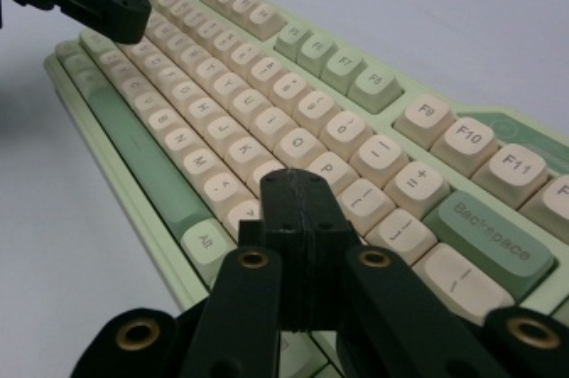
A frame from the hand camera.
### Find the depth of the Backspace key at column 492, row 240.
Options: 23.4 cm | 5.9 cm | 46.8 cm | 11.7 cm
11.7 cm

